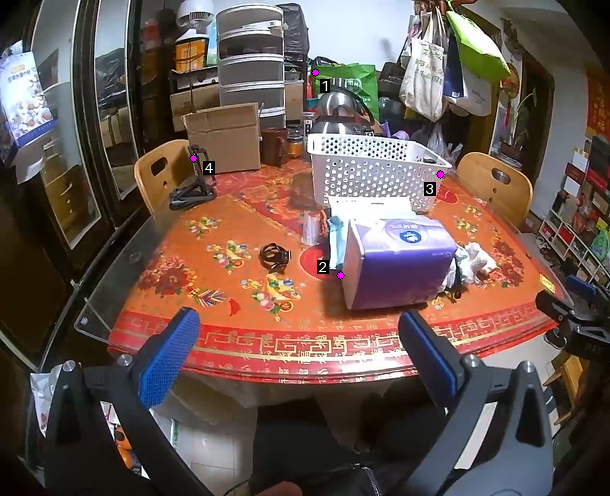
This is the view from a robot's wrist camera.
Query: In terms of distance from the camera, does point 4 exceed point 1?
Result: no
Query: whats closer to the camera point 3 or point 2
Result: point 2
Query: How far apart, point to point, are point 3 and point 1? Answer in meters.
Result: 1.079 m
